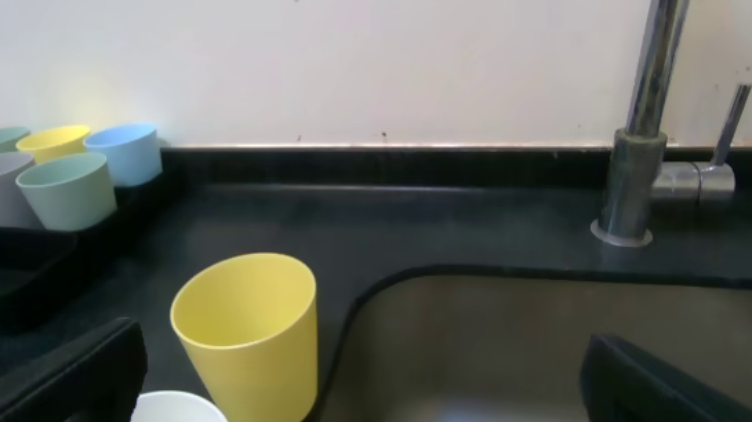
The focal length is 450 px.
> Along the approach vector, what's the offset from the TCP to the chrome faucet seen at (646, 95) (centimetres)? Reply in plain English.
26.9 centimeters in the pointing direction.
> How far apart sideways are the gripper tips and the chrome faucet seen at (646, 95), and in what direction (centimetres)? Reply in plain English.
Just about 20.8 centimeters right.
